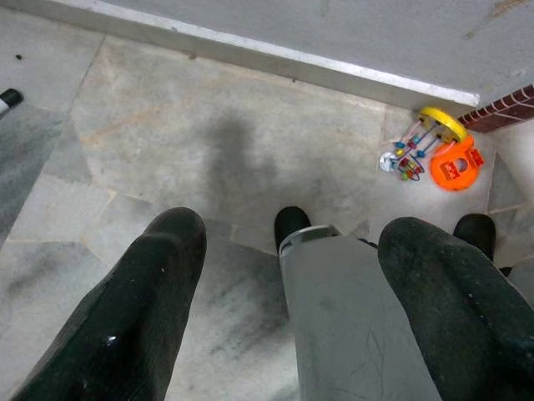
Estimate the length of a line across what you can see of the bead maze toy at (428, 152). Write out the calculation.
True size ≈ 14.6 cm
Opposite edges: (405, 132), (467, 186)
Size in the image = √((467 − 405)² + (186 − 132)²) = 82 px
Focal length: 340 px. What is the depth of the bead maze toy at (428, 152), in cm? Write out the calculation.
Depth = focal length × true size / size in the image = 340 × 14.6 / 82 = 60.5 cm
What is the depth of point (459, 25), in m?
0.380
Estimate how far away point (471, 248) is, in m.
0.074
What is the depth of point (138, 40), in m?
0.642
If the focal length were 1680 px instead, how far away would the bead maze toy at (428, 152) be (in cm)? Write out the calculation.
Depth = focal length × true size / size in the image = 1680 × 14.6 / 82 = 299.1 cm
